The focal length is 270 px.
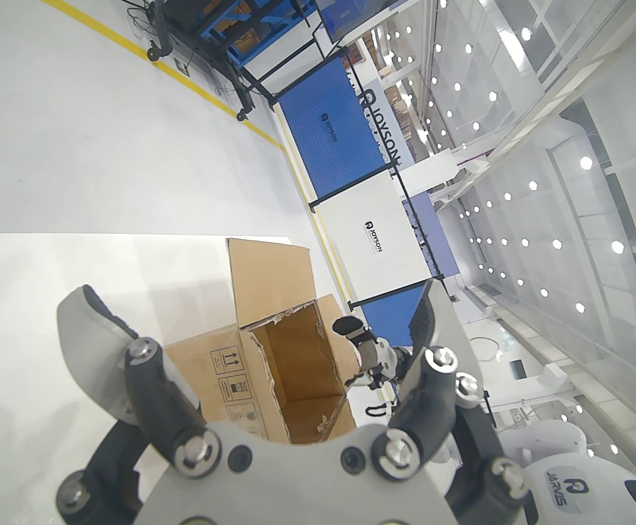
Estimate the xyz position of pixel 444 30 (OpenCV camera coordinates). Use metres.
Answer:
(2.248, -4.112, 4.695)

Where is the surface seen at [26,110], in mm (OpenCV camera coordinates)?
(-1060, -562, 822)

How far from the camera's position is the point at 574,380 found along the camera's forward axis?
4.636m

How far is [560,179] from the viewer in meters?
4.447

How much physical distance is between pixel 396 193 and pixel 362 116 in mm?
961

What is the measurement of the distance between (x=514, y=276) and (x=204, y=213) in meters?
7.231

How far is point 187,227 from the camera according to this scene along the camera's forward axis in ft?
4.492

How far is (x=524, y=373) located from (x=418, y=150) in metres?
5.204

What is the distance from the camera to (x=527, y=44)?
12.203ft

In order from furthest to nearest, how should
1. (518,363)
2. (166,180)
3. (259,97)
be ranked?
(518,363) → (259,97) → (166,180)

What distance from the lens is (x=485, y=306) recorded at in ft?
21.047

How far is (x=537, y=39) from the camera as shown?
3532 millimetres

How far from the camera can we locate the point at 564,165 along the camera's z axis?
4349mm

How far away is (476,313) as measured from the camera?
628.9 cm

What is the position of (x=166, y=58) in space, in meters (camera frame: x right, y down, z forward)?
(-1.058, -1.434, 1.746)

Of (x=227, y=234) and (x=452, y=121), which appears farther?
(x=452, y=121)

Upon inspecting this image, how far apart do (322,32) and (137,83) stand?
6.365 ft

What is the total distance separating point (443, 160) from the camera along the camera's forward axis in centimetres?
475.5

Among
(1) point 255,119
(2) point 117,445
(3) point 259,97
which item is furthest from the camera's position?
(3) point 259,97

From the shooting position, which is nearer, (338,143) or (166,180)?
(166,180)

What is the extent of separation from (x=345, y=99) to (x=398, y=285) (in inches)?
89.20

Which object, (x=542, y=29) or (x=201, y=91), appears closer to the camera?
(x=201, y=91)

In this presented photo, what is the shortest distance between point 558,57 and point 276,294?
204.90 inches
